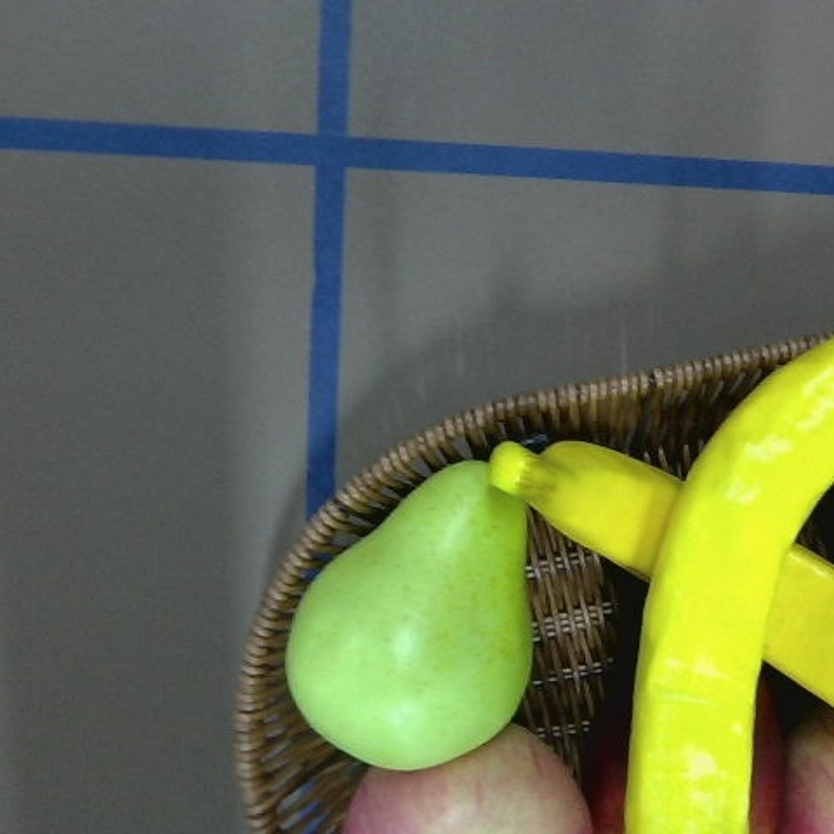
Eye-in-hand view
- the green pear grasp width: 7.2 cm.
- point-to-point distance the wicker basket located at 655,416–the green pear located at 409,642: 9.5 cm.
